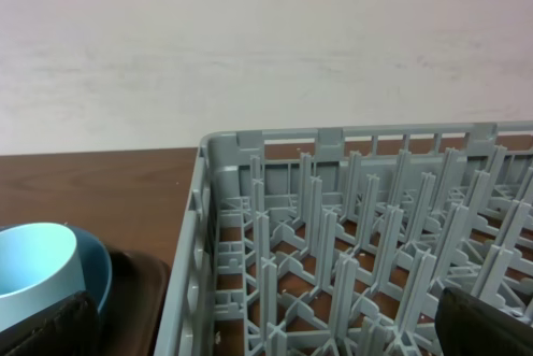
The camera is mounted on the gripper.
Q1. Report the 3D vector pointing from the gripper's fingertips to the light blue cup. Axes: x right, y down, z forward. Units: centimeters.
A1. (-18.8, 2.8, 17.4)

